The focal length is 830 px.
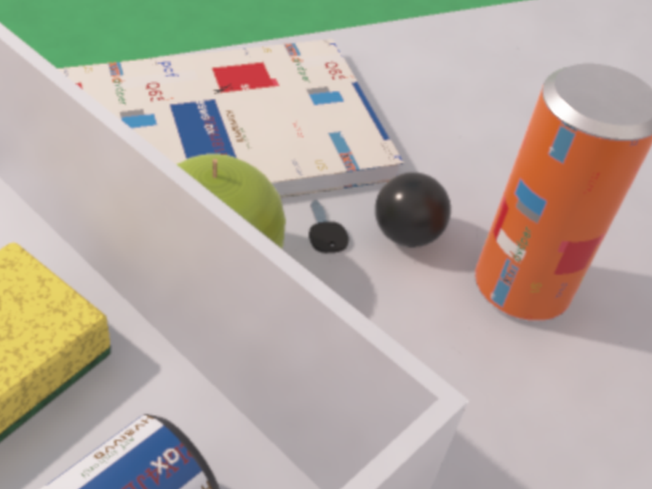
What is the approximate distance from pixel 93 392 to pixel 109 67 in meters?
0.249

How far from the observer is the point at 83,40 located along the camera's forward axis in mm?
2087

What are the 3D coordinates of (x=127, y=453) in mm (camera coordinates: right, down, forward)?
(-77, 80, 316)

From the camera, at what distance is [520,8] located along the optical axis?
680mm

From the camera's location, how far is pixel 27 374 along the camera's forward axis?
14.13 inches

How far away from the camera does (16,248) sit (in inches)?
16.03

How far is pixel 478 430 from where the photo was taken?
0.406 metres

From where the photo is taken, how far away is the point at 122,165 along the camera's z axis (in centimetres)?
35.4

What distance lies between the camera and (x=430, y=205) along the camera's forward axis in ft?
1.492

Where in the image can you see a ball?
(413, 210)

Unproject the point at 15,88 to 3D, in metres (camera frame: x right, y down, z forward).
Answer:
(-0.154, -0.077, 0.398)

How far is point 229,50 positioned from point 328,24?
68.46 inches

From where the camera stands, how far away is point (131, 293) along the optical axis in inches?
16.52

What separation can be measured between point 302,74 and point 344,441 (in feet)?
0.994

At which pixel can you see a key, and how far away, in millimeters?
(326,232), 480 millimeters

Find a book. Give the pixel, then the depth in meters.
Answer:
[253,112], 0.530 meters
